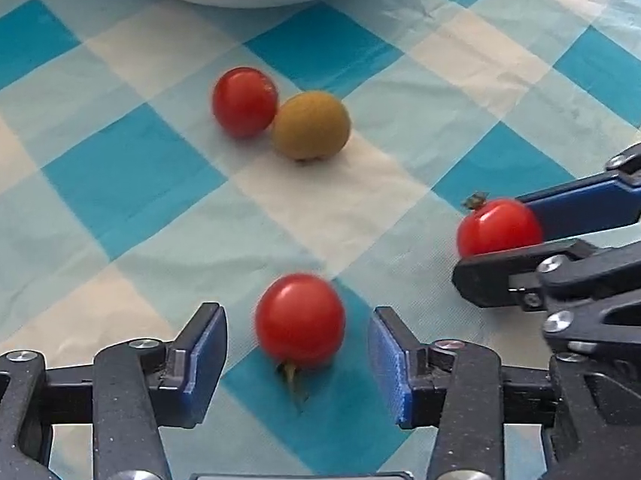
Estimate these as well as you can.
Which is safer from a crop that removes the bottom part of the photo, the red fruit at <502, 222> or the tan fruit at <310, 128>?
the tan fruit
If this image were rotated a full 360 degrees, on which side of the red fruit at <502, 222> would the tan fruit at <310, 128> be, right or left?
left
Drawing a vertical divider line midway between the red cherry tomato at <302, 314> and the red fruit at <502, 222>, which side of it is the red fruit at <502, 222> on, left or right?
right
